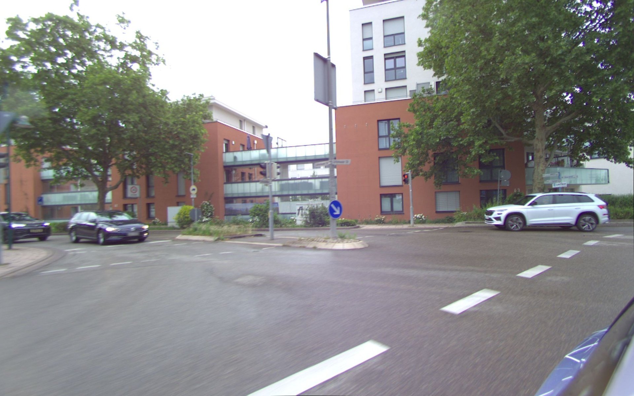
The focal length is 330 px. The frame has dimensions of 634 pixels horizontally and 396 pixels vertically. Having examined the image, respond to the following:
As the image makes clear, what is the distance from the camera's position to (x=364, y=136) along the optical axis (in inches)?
1037

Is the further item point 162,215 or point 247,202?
point 247,202

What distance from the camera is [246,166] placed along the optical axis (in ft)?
104

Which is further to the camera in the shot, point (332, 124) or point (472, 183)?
point (472, 183)

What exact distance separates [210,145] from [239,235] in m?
18.2

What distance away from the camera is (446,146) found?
805 inches

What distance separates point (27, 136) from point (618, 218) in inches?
1431

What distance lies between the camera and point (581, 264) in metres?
7.19

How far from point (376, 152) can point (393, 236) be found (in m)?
14.3

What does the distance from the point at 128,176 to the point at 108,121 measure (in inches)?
391

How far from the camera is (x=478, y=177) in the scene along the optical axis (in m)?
23.9

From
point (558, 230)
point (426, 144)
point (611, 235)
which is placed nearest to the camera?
point (611, 235)

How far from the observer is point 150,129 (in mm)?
25128

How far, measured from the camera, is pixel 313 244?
10.4 meters

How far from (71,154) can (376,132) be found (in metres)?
25.4

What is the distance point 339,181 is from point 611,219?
16789mm

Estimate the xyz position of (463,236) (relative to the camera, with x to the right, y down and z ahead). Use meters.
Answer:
(5.63, 1.50, 12.23)

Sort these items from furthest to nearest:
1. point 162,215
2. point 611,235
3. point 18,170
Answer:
point 18,170, point 162,215, point 611,235

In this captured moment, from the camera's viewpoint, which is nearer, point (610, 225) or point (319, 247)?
point (319, 247)

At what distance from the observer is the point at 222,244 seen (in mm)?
12161

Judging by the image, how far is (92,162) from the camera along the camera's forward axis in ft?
90.8

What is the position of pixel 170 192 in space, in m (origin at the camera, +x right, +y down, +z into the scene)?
(-13.70, -0.15, 31.60)

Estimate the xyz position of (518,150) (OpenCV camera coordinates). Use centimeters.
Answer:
(1458, -301, 2325)
